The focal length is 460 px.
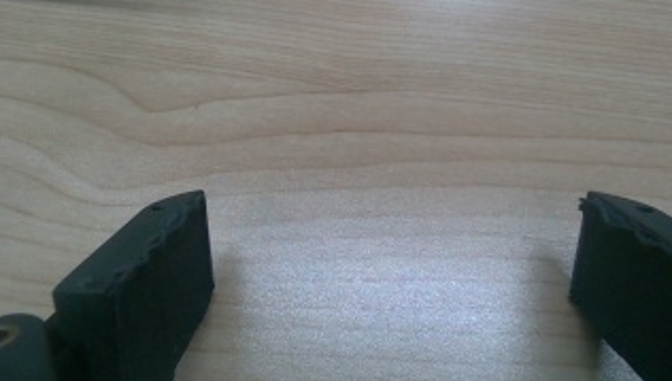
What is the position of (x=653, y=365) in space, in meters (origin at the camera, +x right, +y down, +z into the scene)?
(0.049, 0.027, 0.069)

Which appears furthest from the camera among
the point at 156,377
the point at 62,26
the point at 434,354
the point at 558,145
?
the point at 62,26

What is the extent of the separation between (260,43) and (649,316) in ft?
0.39

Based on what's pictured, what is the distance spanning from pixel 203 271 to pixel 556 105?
0.333 ft

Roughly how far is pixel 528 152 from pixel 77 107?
0.12 m

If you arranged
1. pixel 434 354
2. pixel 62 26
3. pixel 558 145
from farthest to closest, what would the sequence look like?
pixel 62 26, pixel 558 145, pixel 434 354

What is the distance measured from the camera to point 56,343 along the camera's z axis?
0.205 feet

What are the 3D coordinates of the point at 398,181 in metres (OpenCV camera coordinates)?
(0.016, -0.002, 0.115)

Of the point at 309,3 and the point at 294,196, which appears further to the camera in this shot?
the point at 309,3

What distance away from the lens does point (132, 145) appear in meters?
0.12

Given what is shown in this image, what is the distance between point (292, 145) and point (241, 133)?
0.01 meters

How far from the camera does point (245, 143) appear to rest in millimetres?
122

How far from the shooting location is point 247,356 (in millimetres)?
97

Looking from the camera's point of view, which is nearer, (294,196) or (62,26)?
(294,196)

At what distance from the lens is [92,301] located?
61 millimetres

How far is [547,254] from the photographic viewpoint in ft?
0.34

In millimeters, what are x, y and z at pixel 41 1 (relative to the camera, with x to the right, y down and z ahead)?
(-95, -61, 151)

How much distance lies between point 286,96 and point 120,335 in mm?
82

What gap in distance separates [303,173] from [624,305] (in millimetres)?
74

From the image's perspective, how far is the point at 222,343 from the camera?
98 mm

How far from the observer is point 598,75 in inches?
5.12

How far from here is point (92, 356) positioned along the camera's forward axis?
63 millimetres
